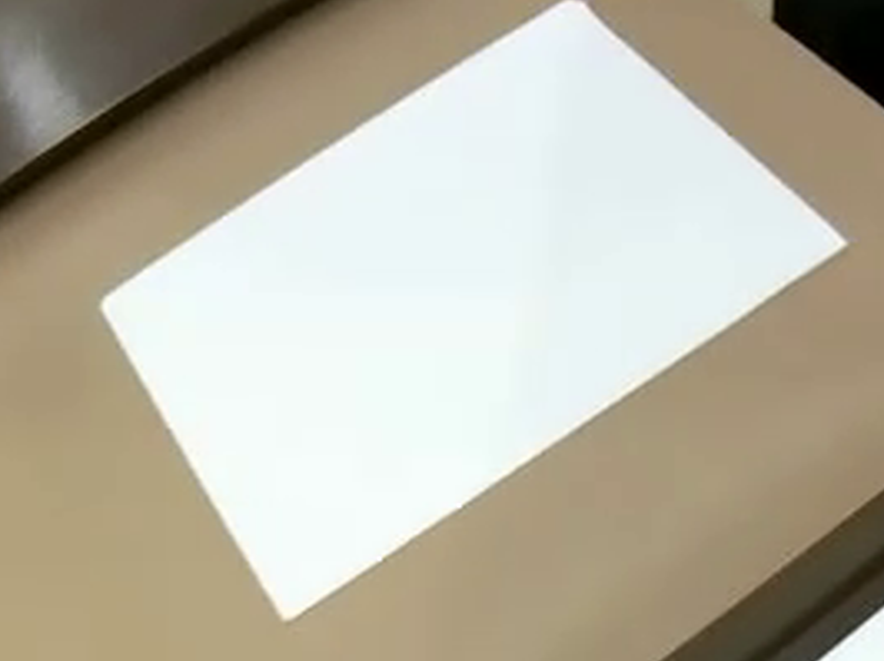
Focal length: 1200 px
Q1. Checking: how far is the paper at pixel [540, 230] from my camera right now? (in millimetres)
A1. about 551 millimetres

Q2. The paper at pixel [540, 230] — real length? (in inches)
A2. about 11.7 inches

